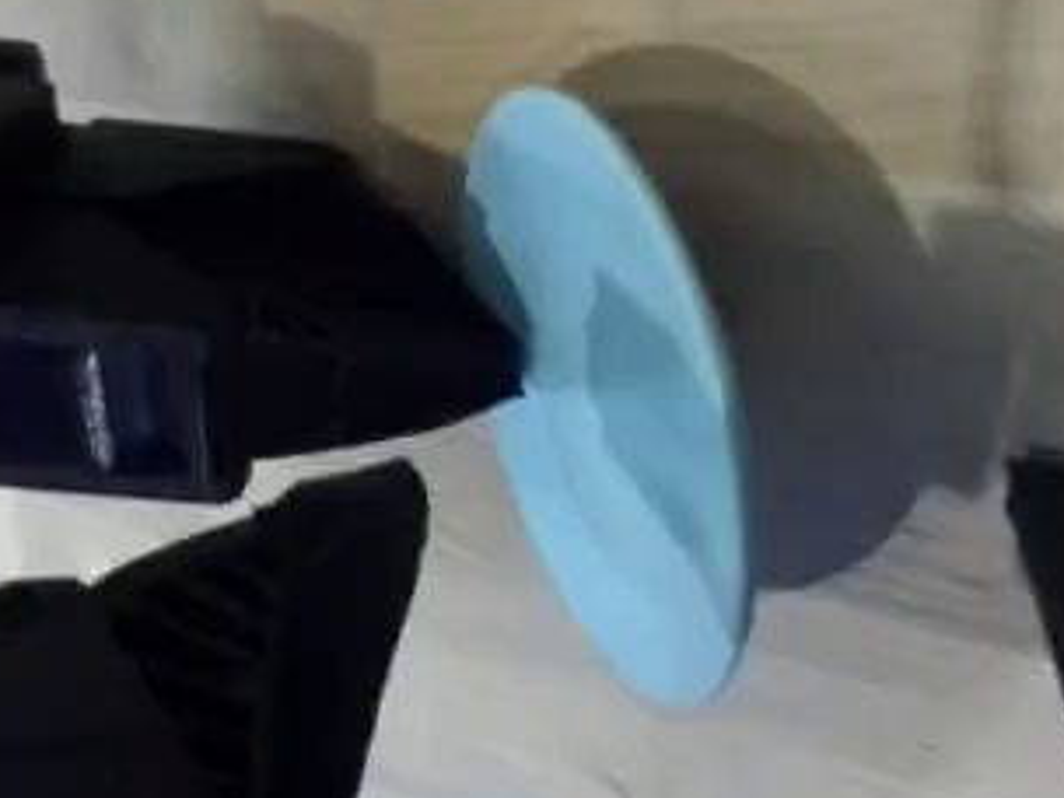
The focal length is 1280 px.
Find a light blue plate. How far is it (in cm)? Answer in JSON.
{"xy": [617, 428], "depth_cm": 23.8}
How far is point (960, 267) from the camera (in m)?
0.22
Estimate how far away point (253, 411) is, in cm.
22.9
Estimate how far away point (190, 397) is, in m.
0.22
